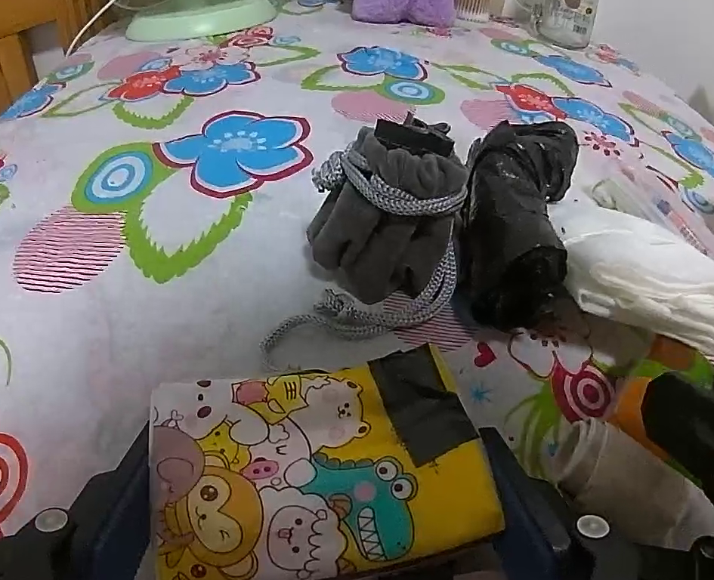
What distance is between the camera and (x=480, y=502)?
8.9 cm

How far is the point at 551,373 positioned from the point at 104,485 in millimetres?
138

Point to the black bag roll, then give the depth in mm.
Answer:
(518, 224), 142 mm

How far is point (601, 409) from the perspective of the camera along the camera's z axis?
140 millimetres

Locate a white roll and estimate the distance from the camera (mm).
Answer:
[628,477], 96 mm

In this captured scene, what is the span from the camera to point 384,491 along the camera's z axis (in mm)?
90

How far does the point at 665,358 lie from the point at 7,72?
789 mm

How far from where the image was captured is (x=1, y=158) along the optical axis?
8.96 inches

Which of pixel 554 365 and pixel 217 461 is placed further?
pixel 554 365

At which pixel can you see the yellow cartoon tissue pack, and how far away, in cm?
(314, 473), 9.2 cm

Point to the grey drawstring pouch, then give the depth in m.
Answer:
[386, 224], 0.145 m

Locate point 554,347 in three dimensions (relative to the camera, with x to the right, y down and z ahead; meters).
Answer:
(0.071, 0.020, 0.156)

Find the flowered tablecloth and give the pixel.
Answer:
(72, 307)

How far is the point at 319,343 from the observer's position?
0.494 feet

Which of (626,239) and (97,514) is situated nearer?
(97,514)

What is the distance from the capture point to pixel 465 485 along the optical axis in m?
0.09

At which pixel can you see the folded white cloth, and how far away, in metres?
(654,277), 0.121 metres

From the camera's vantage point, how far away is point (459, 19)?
51.5 cm

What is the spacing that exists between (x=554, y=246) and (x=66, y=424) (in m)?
0.16

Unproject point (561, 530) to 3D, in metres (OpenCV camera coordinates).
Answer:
(0.039, 0.043, 0.071)

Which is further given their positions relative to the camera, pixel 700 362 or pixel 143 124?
pixel 143 124

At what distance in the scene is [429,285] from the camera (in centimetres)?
15.9

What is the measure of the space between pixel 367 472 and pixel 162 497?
0.144 feet
